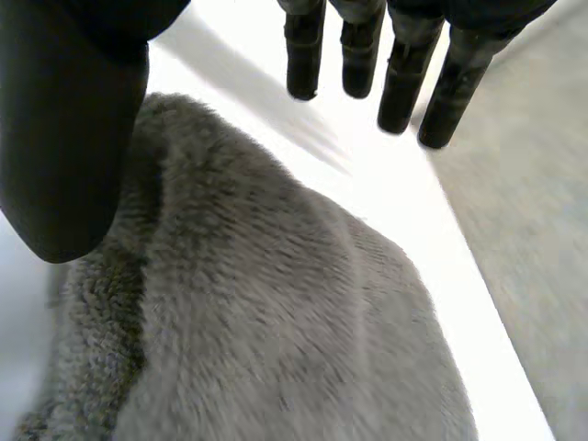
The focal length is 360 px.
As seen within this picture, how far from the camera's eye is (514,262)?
58.8 cm

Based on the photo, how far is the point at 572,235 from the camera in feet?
1.78

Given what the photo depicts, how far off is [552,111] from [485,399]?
20.03 inches

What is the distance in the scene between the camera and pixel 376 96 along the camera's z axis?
26.66 inches

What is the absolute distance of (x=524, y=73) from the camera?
2.242 ft

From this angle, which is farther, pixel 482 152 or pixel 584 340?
pixel 482 152

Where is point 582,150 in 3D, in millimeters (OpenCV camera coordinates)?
(465, -107, 571)

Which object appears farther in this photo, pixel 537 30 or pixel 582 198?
pixel 537 30

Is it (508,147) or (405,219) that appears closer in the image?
(405,219)

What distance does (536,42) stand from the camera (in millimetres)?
687

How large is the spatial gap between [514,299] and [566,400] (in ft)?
0.48

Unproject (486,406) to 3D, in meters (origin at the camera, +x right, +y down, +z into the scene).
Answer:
(0.210, 0.203, 0.385)

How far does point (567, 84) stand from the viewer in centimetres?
62.1

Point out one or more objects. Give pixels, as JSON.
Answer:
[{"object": "fuzzy towel", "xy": [276, 321]}]

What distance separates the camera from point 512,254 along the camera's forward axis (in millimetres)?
595

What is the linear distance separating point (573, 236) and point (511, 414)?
29.2cm

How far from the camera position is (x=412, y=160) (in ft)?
2.15

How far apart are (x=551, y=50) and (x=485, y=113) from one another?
0.15m
